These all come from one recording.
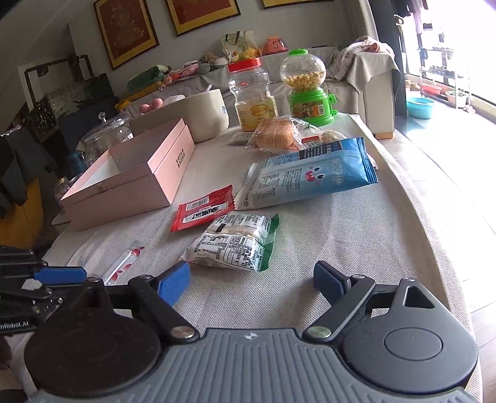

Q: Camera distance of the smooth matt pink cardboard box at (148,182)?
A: About 10.8 in
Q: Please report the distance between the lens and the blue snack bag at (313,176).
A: About 8.4 in
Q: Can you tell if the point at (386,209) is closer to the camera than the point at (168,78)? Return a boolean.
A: True
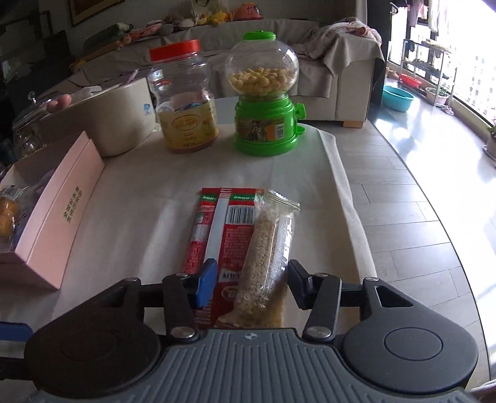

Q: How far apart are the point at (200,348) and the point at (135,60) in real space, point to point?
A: About 86.7 in
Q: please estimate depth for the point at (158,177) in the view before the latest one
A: About 10.8 in
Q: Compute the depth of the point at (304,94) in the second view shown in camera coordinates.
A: About 48.0 in
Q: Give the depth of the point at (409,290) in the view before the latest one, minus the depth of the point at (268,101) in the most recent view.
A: -6.7 in
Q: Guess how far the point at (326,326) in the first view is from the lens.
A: About 2.3 in
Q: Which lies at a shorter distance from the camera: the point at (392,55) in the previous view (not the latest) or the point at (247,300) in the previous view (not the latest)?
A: The point at (247,300) in the previous view (not the latest)
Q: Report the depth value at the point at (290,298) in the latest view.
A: About 5.5 in
